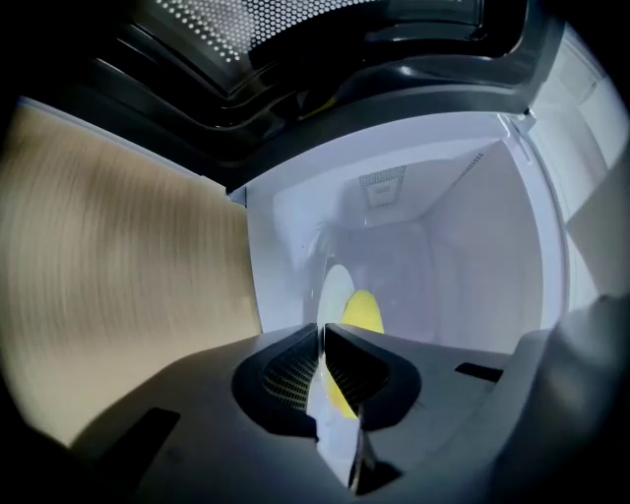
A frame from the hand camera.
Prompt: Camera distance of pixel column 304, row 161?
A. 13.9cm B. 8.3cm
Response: B

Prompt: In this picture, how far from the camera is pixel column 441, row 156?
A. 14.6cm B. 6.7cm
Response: B

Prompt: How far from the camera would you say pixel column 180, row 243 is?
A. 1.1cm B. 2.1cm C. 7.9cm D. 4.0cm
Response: C

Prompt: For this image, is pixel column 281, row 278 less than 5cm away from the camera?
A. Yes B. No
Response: B

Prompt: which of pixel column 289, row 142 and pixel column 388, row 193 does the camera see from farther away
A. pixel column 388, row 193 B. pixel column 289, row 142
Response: A

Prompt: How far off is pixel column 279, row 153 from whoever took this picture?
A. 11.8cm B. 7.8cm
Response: B

